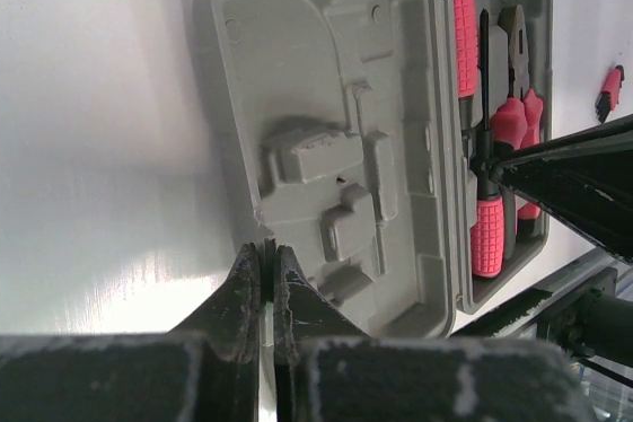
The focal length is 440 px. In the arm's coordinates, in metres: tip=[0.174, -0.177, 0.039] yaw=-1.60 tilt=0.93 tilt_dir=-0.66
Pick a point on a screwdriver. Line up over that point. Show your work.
Screwdriver: at (489, 230)
Spot straight below the gripper: (219, 239)
Gap right in the image ~ 0.181 m
Gap up in the image ~ -0.021 m (measured parallel to the ground, though from here the point appears above the landing spot)
Image right, in the arm's axes = (cos(yaw), sin(yaw)) = (cos(-1.60), sin(-1.60)) = (-0.029, -1.000)
Image up, in the arm's axes = (-sin(yaw), cos(yaw)) = (1.000, -0.029)
Move = gap right * image right + gap up * image up = 0.181 * (-0.029, -1.000) + (-0.021) * (1.000, -0.029) = (-0.026, -0.180) m
Target = tip + move = (0.174, -0.177) + (-0.026, -0.180) = (0.148, -0.357) m
Distance to move = sqrt((-0.026)**2 + (-0.180)**2) = 0.182 m
Already lined up (within 0.02 m)? 0.182 >= 0.02, so no
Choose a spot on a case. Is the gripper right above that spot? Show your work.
Case: at (328, 52)
Spot straight below the gripper: (219, 239)
Gap right in the image ~ 0.053 m
Gap up in the image ~ 0.076 m
Image right, in the arm's axes = (cos(yaw), sin(yaw)) = (cos(-1.60), sin(-1.60)) = (-0.029, -1.000)
Image up, in the arm's axes = (-sin(yaw), cos(yaw)) = (1.000, -0.029)
Move = gap right * image right + gap up * image up = 0.053 * (-0.029, -1.000) + 0.076 * (1.000, -0.029) = (0.074, -0.055) m
Target = tip + move = (0.174, -0.177) + (0.074, -0.055) = (0.248, -0.232) m
Distance to move = sqrt(0.074**2 + (-0.055)**2) = 0.092 m
Lined up (within 0.02 m)? 0.092 >= 0.02, so no
